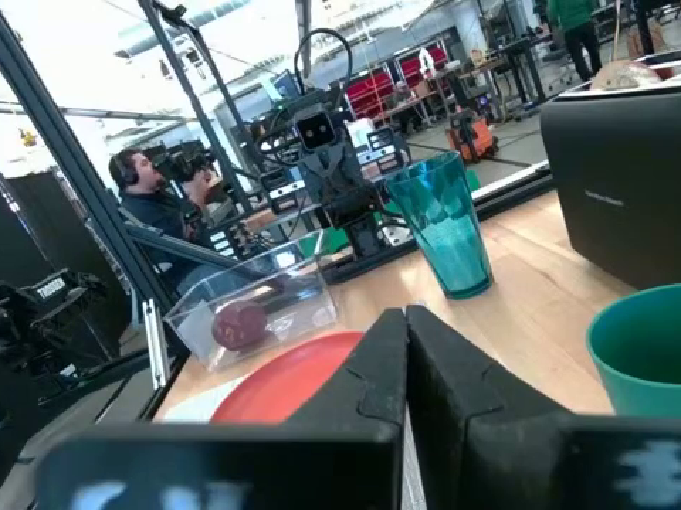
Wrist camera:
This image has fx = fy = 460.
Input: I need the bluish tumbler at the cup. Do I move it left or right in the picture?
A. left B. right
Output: B.
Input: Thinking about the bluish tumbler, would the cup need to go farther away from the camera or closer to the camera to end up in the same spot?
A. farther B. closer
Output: A.
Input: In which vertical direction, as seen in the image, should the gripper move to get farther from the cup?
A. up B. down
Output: A.
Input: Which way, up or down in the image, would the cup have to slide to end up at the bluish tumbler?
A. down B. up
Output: B.
